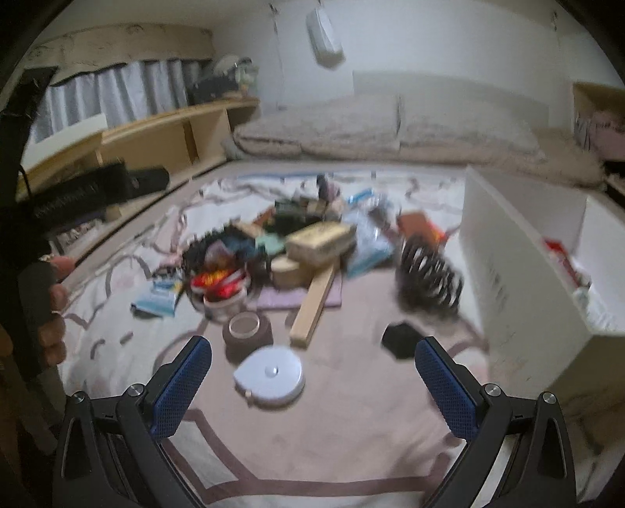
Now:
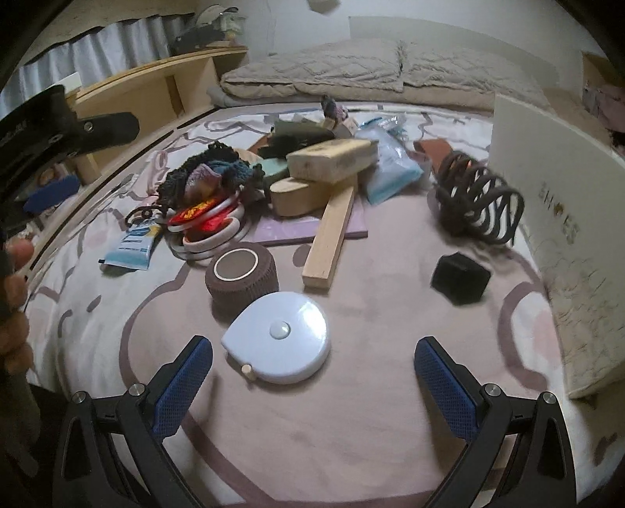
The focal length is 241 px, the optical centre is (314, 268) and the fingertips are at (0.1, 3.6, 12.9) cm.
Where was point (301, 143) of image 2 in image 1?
[298, 222]
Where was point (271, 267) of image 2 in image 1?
[268, 328]
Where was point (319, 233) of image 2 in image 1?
[304, 303]
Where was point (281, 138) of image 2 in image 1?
[281, 218]
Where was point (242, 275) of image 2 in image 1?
[248, 333]
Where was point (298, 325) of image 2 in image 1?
[283, 368]
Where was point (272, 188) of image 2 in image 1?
[272, 265]
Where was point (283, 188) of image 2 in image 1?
[281, 268]
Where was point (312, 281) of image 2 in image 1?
[296, 339]
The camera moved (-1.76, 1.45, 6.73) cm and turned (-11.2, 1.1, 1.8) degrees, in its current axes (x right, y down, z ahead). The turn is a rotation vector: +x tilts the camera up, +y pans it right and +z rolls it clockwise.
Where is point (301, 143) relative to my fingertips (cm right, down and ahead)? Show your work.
Same point in image 1: (298, 222)
Lens distortion: too large to triangulate
Depth by eye ≈ 24.2 cm
Right of the camera ≈ -1.5 cm
Down from the camera ≈ -13.9 cm
Offset = (right, down, depth) - fingertips = (-1.5, -13.9, 24.2) - (0.1, 3.6, 12.9) = (-1.6, -17.5, 11.3) cm
Between the fingers? no
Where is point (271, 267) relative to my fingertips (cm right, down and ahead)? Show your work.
Same point in image 1: (268, 328)
Lens distortion: too large to triangulate
Depth by eye ≈ 14.1 cm
Right of the camera = (x - centre x) × depth / focal length = (271 - 314) × 14.1 / 241 = -2.5 cm
Down from the camera = (y - centre y) × depth / focal length = (267 - 268) × 14.1 / 241 = -0.1 cm
Offset = (right, down, depth) - fingertips = (-2.5, -0.1, 14.1) - (0.1, 3.6, 12.9) = (-2.6, -3.7, 1.2) cm
Between the fingers? no
